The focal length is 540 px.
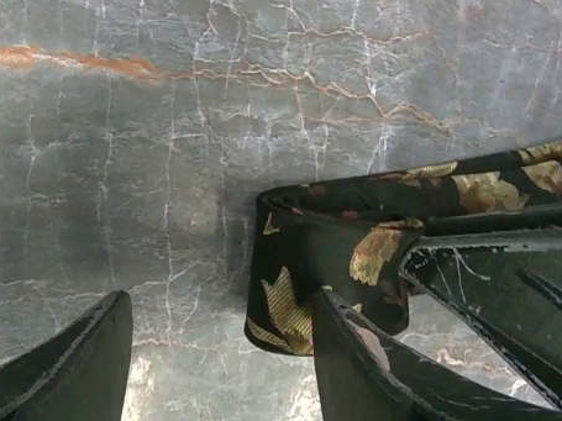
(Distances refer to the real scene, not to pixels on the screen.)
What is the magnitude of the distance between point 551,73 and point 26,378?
221 mm

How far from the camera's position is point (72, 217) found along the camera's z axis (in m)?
0.148

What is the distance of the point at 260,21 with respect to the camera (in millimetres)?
167

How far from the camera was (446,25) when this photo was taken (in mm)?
199

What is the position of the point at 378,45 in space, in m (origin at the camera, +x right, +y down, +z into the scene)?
(0.032, -0.056, 0.187)

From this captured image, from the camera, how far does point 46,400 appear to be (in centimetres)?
7.4

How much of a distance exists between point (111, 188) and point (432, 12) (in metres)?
0.127

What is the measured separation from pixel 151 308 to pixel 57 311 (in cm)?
2.8

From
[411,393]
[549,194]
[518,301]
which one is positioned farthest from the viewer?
[549,194]

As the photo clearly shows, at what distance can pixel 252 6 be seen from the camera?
165 mm

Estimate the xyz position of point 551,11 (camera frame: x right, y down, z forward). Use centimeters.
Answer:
(10.3, -7.7, 22.1)

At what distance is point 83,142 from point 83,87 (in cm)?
1.5

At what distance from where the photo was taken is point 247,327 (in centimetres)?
16.4

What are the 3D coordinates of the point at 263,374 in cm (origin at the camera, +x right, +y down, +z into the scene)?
(-0.6, 5.7, 18.3)

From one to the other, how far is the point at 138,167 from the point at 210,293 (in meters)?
0.046

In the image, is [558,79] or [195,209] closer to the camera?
[195,209]

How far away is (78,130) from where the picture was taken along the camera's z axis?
146 millimetres

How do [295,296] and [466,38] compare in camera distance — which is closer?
[295,296]

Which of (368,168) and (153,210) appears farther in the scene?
(368,168)

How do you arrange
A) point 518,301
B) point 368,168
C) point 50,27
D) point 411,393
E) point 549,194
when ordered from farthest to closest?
point 549,194, point 368,168, point 518,301, point 50,27, point 411,393

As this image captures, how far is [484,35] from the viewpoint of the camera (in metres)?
0.207

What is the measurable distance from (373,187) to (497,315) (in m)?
0.056

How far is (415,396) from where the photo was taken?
0.257 feet
